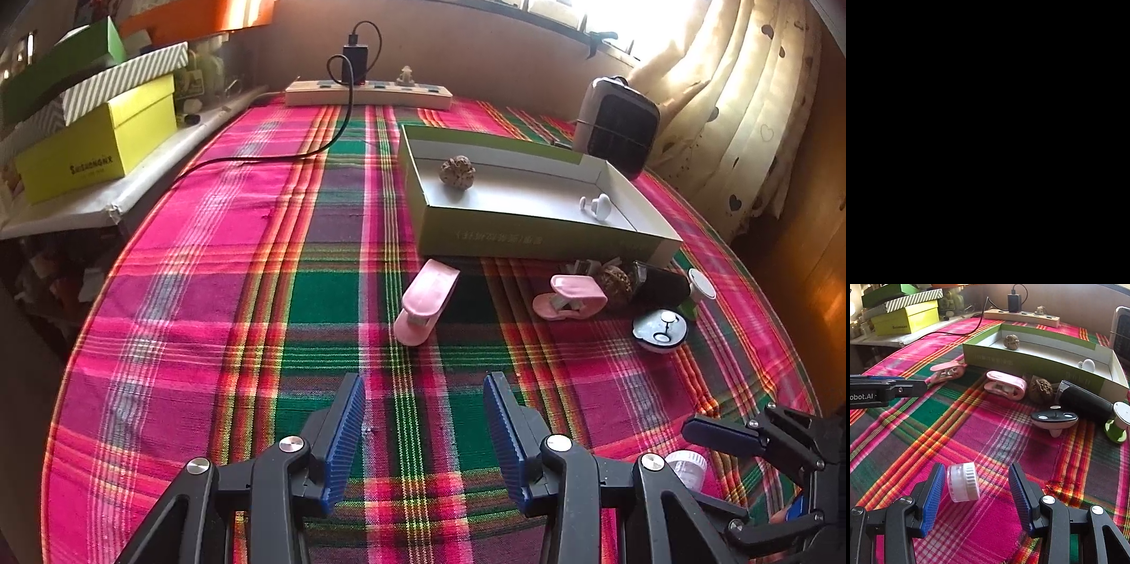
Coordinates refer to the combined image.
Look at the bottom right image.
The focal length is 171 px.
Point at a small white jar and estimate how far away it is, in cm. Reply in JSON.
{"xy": [963, 482], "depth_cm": 10.6}
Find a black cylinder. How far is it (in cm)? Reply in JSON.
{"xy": [1082, 402], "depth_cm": 15.3}
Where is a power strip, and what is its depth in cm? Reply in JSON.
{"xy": [1021, 314], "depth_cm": 44.8}
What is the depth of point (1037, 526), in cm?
6.3
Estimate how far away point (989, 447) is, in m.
0.15
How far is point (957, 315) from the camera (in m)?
0.60
